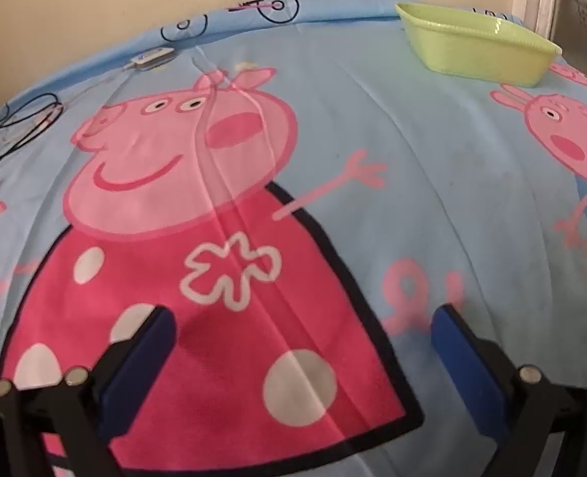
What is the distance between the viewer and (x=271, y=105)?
222 mm

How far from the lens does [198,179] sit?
0.569ft

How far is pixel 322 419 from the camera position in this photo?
0.298 ft

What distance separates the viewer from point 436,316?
0.101m

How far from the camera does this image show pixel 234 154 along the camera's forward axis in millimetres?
184

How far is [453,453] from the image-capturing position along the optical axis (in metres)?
0.076

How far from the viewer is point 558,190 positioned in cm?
14.2

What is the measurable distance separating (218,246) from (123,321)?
5.6cm

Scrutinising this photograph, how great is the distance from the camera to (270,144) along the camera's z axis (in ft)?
0.616

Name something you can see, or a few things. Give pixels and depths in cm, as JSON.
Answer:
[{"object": "small charger", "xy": [151, 57], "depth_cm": 37.0}, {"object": "light green plastic basket", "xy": [475, 43], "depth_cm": 20.4}, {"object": "blue cartoon-pig cover", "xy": [451, 168], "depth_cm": 15.9}]

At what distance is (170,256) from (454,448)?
142 mm

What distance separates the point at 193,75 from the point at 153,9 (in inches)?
9.90

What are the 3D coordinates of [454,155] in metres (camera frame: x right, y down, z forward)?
(0.097, -0.050, 0.166)

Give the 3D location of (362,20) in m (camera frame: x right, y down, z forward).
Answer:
(0.115, -0.367, 0.427)

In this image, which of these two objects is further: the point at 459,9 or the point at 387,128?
the point at 459,9

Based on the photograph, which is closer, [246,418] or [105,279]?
[246,418]

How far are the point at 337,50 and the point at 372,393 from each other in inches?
13.41

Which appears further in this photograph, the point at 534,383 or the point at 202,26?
the point at 202,26
